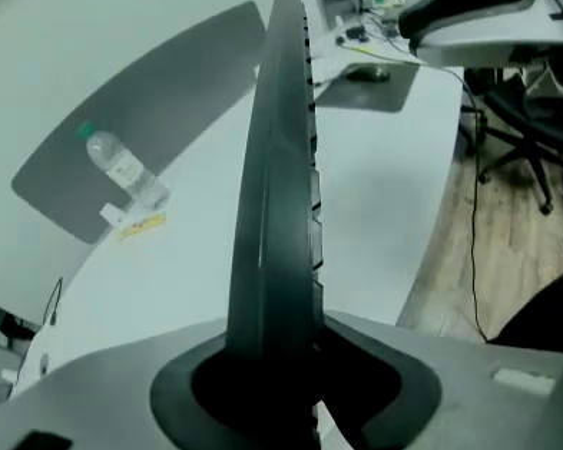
Camera-to-pixel <447, 56> range in inches? -> ~3.1 inches.
Camera-to-pixel <231, 188> range in inches? -> ~15.3 inches.
Camera-to-pixel <354, 298> range in inches? -> ~8.7 inches.
Camera-to-pixel <156, 164> range in inches? -> ~19.7 inches.
Camera-to-pixel <179, 36> range in inches? -> ~15.2 inches.
